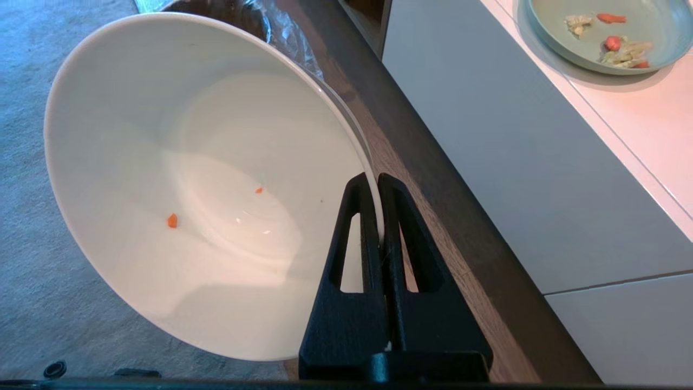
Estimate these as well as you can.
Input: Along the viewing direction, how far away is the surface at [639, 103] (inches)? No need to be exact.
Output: ~16 inches
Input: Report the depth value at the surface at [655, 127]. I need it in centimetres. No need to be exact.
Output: ~39 centimetres
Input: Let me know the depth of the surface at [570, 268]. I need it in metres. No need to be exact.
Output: ~0.53 metres
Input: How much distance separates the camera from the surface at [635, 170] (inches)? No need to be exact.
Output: ~15 inches
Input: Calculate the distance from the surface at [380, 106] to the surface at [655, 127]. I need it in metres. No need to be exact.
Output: ~0.57 metres
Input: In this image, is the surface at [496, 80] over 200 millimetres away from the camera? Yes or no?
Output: Yes
